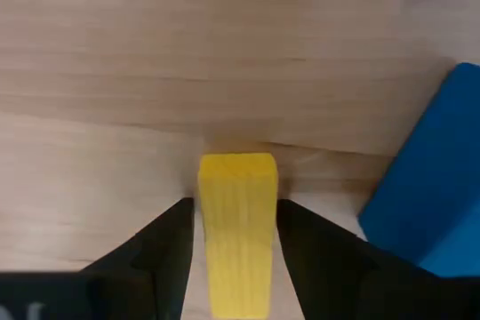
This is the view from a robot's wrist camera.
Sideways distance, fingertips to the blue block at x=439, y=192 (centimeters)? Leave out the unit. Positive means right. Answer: 5.1
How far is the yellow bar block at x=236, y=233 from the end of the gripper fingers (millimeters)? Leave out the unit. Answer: 15
